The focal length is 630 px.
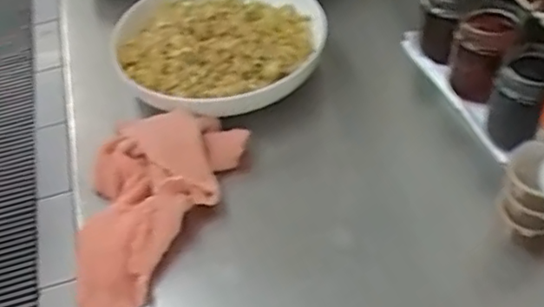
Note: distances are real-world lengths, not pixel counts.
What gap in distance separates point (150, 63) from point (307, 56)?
167 millimetres

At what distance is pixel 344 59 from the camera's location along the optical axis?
2.953ft

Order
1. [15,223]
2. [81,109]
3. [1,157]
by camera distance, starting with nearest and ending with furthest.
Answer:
[81,109] < [15,223] < [1,157]

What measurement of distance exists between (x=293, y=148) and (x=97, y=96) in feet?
0.861

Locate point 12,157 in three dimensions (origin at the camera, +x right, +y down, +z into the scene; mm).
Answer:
(-870, 15, 2101)

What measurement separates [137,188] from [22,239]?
1345 millimetres

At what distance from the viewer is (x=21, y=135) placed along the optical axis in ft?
6.827

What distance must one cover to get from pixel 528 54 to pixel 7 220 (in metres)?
1.681

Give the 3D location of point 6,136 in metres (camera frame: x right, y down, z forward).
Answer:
(-0.891, -0.058, 2.100)

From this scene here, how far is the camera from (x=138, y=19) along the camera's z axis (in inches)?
27.71

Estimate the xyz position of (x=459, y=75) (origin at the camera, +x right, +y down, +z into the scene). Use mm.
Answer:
(191, -80, 647)

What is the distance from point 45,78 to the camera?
2359 mm

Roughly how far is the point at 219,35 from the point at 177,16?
0.066 meters

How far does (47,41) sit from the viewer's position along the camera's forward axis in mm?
2553

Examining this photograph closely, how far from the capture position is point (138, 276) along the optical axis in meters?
0.514

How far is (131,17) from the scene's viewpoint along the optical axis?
69.7 cm

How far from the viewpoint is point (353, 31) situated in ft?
2.877

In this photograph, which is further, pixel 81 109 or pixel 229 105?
pixel 81 109

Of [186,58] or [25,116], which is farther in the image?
[25,116]

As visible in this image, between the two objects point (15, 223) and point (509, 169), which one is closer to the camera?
point (509, 169)

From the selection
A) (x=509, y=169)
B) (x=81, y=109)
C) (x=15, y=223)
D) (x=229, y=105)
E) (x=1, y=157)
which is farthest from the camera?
(x=1, y=157)

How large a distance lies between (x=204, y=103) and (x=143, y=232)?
0.141 m

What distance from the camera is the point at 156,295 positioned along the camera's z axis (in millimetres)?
512
